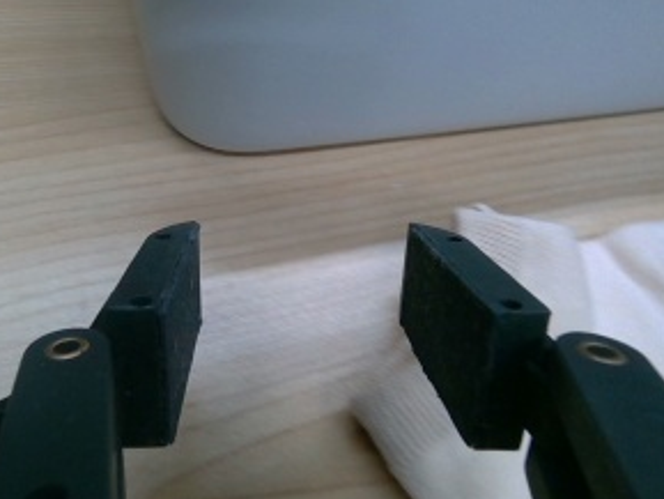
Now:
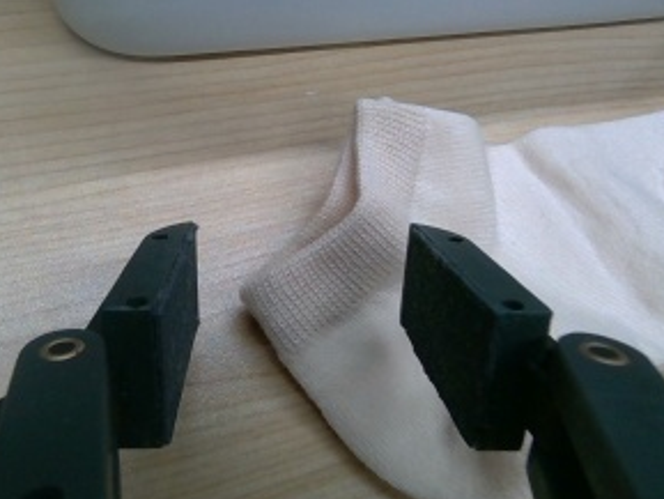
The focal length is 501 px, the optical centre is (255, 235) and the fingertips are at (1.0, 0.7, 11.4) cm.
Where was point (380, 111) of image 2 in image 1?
[479, 221]
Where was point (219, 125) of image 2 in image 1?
[312, 220]
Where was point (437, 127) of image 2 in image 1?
[536, 238]
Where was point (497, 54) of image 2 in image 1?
[575, 140]
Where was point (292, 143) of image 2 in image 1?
[384, 238]
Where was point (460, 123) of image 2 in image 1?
[557, 230]
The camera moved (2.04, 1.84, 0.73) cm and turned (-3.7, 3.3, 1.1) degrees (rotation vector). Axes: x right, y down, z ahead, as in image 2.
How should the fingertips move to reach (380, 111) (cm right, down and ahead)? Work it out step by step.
In image 1: (479, 221)
Lens distortion: small
Without the rotation = (479, 221) rotated by (3.7, -3.3, -1.1) degrees = (445, 185)
Disparity in y = 185 − 111 = 74 px
Pixels from centre = 185 − 235 = -50 px
Depth = (focal length × move down − pixels from centre × move ahead) ÷ disparity = (501 × 1.84 − (-50) × 0.73) ÷ 74 = (921.84 − (-36.5)) ÷ 74 = 958.34 ÷ 74 = 13.0 cm
Right of the camera = (x − centre x) × depth ÷ focal length = (380 − 255) × 13.0 ÷ 501 = 3.2 cm
Down from the camera = (y − centre y) × depth ÷ focal length = (111 − 235) × 13.0 ÷ 501 = -3.2 cm
From the fingertips = (right, down, depth) − fingertips = (3.2, -3.2, 13.0) − (1.0, 0.7, 11.4) = (2.2, -3.9, 1.6) cm
Is that point where the fingertips would close? no
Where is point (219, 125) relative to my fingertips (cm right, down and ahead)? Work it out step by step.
In image 1: (312, 220)
Lens distortion: small
Without the rotation = (312, 220) rotated by (3.7, -3.3, -1.1) degrees = (282, 187)
Disparity in x = 282 − 219 = 63 px
Pixels from centre = 282 − 255 = 27 px
Depth = (focal length × move right − pixels from centre × move ahead) ÷ disparity = (501 × 2.04 − 27 × 0.73) ÷ 63 = (1022.04 − 19.71) ÷ 63 = 1002.33 ÷ 63 = 15.9 cm
Right of the camera = (x − centre x) × depth ÷ focal length = (219 − 255) × 15.9 ÷ 501 = -1.1 cm
Down from the camera = (y − centre y) × depth ÷ focal length = (125 − 235) × 15.9 ÷ 501 = -3.5 cm
From the fingertips = (right, down, depth) − fingertips = (-1.1, -3.5, 15.9) − (1.0, 0.7, 11.4) = (-2.1, -4.2, 4.5) cm
Is that point where the fingertips would close? no
